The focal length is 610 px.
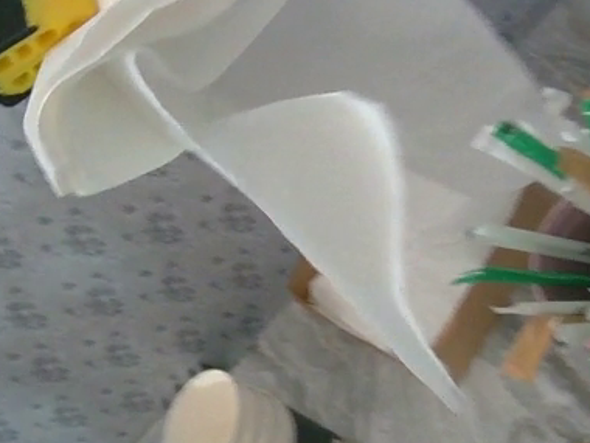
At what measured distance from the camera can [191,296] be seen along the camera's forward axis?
2.447ft

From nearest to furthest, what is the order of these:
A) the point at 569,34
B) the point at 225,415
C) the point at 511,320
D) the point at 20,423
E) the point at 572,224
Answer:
the point at 572,224 < the point at 225,415 < the point at 511,320 < the point at 569,34 < the point at 20,423

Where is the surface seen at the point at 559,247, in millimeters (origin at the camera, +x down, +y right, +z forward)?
(15, 147, 338)

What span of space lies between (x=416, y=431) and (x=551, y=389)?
12.2 centimetres

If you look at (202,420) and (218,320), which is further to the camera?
(218,320)

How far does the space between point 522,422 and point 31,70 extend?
41.3cm

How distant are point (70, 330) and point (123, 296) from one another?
0.076 metres

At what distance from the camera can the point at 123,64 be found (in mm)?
260

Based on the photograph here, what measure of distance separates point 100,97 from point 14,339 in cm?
53.3

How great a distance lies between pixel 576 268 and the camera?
346 millimetres

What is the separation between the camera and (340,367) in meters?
0.616

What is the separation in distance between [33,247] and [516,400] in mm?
500

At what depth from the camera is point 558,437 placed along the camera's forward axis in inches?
17.14

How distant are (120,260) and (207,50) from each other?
1.480 feet

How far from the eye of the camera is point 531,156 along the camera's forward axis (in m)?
0.317

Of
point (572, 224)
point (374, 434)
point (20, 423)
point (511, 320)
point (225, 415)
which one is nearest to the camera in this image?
point (572, 224)

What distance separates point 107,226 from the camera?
663 mm

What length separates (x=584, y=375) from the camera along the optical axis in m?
0.444

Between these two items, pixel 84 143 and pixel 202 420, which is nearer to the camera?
pixel 84 143

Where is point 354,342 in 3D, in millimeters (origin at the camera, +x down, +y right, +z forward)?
(125, 61, 621)

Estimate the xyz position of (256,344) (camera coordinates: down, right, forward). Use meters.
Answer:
(0.149, -0.046, 0.731)

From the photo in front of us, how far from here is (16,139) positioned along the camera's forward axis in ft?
1.921

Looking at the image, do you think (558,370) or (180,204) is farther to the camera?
(180,204)
